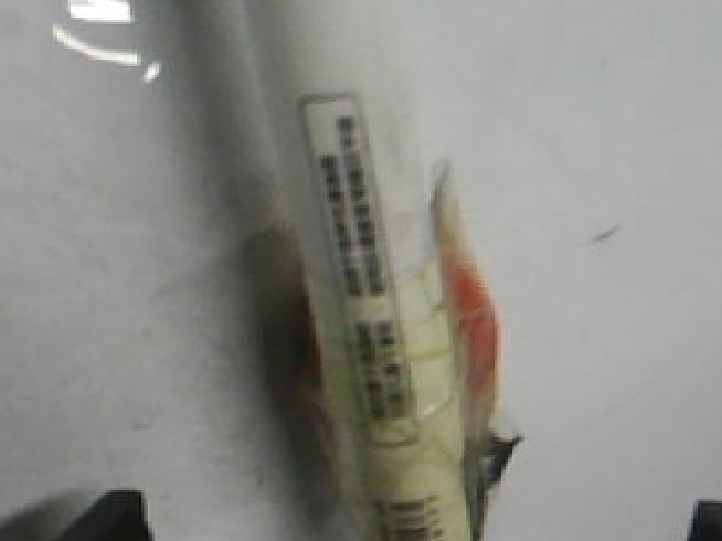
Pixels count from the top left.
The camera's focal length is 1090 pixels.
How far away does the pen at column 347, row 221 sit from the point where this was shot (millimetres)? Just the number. 118
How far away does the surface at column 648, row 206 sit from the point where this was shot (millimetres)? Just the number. 180
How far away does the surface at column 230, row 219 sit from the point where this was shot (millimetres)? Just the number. 146
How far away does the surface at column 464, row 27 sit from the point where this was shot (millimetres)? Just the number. 151
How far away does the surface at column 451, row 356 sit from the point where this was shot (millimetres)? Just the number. 131
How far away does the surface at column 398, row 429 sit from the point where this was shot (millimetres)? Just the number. 130
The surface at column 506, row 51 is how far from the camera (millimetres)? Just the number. 155
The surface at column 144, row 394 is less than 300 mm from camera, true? yes
